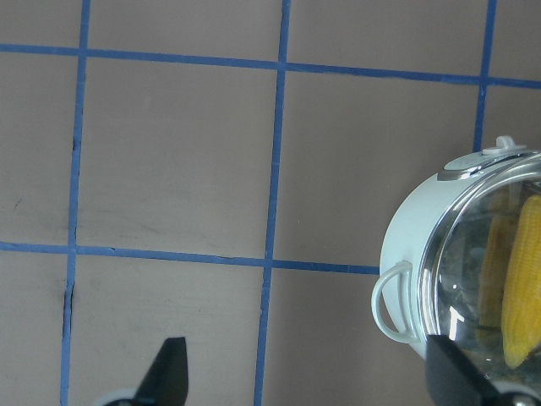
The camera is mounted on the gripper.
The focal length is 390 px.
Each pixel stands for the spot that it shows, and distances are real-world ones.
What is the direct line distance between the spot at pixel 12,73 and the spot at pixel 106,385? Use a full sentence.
The Euclidean distance from the spot at pixel 12,73 to the spot at pixel 106,385 measures 39.7 centimetres.
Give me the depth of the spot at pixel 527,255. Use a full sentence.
The range from the camera to the spot at pixel 527,255 is 39.4 centimetres.
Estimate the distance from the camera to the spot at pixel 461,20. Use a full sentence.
Looking through the camera, the spot at pixel 461,20 is about 46.5 centimetres away.
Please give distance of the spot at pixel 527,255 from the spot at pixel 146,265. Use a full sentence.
The 3D distance between the spot at pixel 527,255 and the spot at pixel 146,265 comes to 42.0 centimetres.
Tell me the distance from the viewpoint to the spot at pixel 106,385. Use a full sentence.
The spot at pixel 106,385 is at a depth of 48.2 centimetres.
